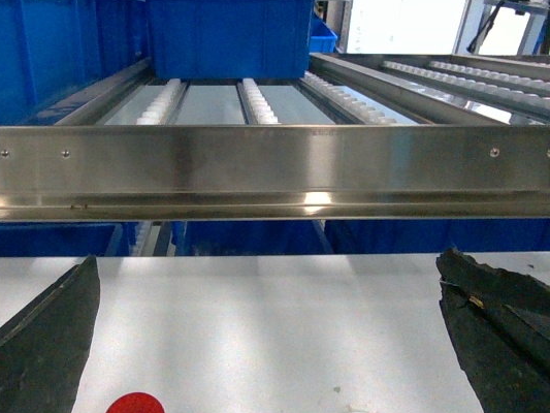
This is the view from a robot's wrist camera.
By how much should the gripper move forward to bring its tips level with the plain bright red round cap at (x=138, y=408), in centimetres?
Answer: Approximately 11.6 centimetres.
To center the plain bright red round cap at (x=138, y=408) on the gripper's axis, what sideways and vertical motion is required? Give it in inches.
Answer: Go 3.1 inches left and 9.6 inches down.
